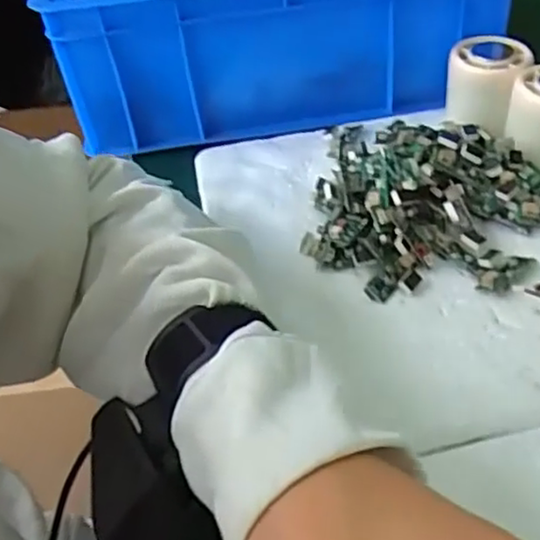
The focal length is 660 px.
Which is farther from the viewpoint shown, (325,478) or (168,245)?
(168,245)

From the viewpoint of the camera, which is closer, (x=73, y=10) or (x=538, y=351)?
(x=538, y=351)

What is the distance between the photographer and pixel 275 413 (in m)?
0.211

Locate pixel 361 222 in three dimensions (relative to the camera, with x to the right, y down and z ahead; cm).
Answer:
(5.4, -2.8, 38.5)

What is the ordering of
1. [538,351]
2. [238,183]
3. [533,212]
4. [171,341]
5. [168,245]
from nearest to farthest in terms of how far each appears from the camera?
1. [171,341]
2. [168,245]
3. [538,351]
4. [533,212]
5. [238,183]

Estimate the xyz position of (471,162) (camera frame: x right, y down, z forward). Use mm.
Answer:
(123, -65, 396)

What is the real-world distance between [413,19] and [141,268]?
297mm

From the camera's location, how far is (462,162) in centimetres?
39.6

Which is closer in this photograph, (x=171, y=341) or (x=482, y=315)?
(x=171, y=341)

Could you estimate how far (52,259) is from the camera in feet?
0.953

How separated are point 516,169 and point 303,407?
268 millimetres

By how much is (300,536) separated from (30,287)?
0.543ft

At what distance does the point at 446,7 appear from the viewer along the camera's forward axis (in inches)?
17.85

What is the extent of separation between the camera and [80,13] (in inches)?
16.47

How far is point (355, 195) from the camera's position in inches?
15.23

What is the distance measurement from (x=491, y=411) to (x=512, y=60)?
0.831ft

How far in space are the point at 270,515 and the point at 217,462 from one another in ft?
0.094

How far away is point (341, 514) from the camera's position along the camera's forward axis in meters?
0.185

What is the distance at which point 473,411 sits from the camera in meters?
0.313

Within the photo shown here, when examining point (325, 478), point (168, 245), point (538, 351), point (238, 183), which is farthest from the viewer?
point (238, 183)

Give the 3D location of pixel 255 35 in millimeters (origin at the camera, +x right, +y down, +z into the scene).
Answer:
(-10, -167, 458)

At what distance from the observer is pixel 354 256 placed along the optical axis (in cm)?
37.6

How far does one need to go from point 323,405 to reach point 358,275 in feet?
0.550
